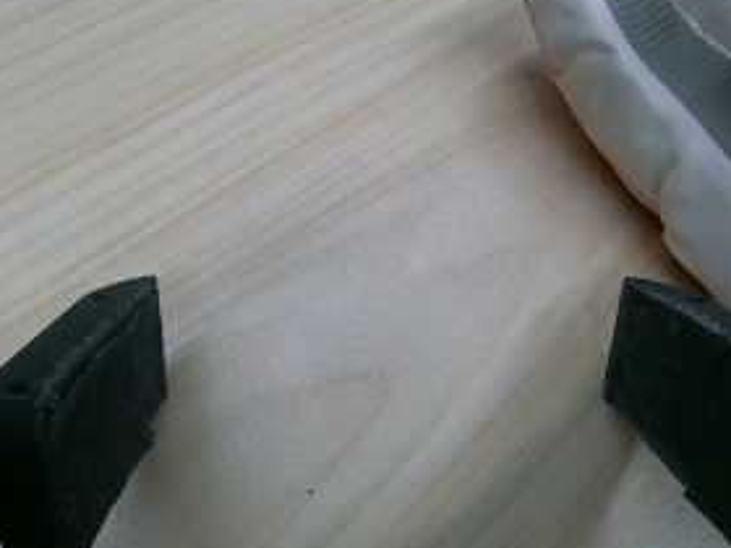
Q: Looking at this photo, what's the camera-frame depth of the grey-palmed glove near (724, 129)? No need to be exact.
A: roughly 9 centimetres
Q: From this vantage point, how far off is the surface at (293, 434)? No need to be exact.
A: roughly 10 centimetres
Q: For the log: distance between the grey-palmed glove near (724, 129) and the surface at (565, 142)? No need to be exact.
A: roughly 4 centimetres
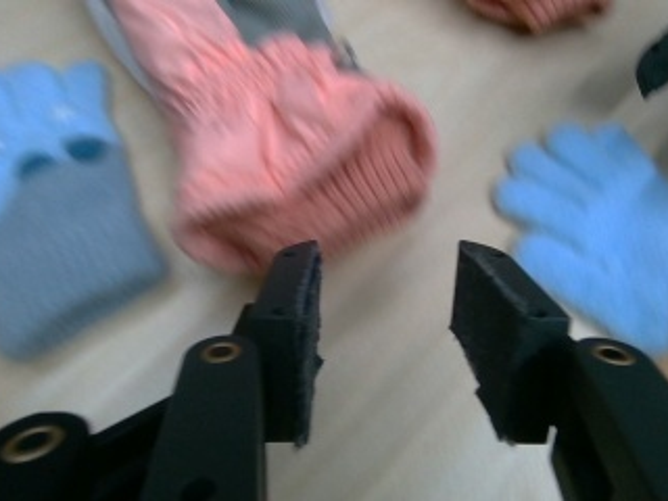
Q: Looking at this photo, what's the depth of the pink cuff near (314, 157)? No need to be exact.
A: roughly 14 centimetres
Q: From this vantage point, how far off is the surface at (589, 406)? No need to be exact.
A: roughly 6 centimetres
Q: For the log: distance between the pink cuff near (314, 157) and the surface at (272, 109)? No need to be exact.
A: roughly 3 centimetres
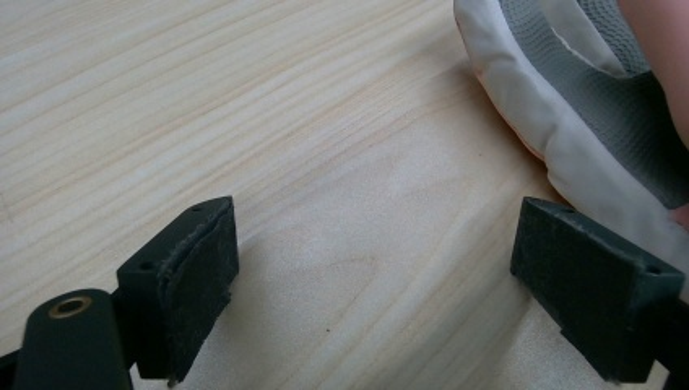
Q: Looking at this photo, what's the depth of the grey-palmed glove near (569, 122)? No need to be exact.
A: roughly 9 centimetres
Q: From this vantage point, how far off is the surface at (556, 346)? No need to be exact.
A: roughly 9 centimetres
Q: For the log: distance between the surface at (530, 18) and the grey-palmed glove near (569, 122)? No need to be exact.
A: roughly 3 centimetres
